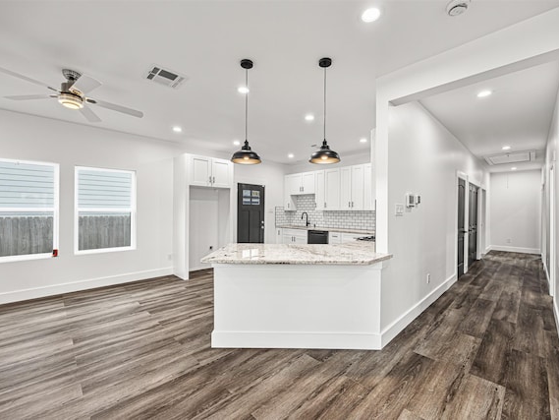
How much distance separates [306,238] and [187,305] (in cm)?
354

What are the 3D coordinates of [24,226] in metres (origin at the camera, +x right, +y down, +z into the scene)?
(-3.80, 0.25, 4.00)

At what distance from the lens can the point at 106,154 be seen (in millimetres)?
4623

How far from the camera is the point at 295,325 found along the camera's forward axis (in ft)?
8.46

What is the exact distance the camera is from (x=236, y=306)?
101 inches

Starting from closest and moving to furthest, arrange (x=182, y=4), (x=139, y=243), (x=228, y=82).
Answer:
(x=182, y=4) → (x=228, y=82) → (x=139, y=243)

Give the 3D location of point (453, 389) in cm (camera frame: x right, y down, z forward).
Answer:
(132, 136, 202)

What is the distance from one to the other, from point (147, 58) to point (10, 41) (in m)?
1.06

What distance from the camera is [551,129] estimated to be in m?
4.24

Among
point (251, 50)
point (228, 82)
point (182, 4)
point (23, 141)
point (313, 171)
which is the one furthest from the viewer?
point (313, 171)

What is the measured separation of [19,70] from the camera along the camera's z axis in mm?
2687

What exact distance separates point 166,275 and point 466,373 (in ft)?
16.1

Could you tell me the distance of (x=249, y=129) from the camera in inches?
179

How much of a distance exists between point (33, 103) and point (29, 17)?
2.11m

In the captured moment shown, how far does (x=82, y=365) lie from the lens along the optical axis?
92.1 inches

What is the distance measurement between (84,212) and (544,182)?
9.30m

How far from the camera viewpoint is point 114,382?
2109mm

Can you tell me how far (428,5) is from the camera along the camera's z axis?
5.85 ft

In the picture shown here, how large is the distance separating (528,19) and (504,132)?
3.49m

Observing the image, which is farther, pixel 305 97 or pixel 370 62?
pixel 305 97

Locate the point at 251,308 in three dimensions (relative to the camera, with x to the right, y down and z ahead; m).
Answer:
(-0.26, 0.94, 2.57)

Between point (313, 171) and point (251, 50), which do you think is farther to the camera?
point (313, 171)

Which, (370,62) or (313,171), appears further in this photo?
(313,171)
